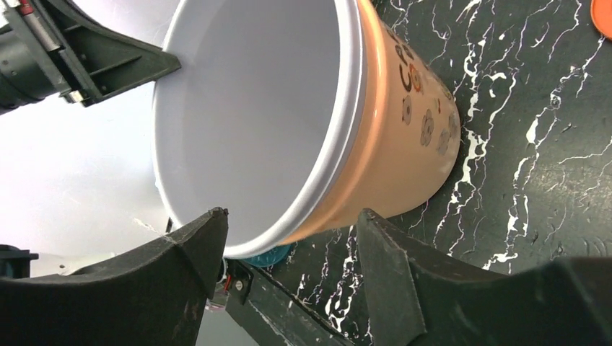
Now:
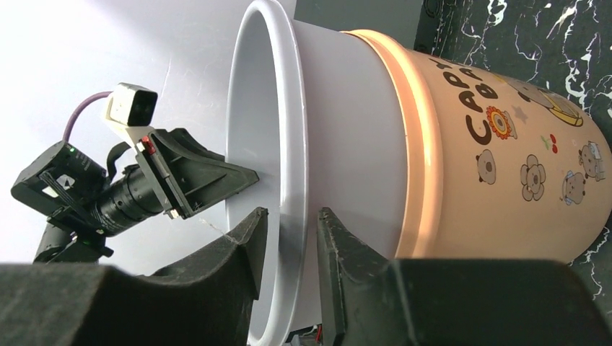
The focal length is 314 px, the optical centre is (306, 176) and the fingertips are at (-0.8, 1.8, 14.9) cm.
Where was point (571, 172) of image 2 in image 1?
[444, 130]
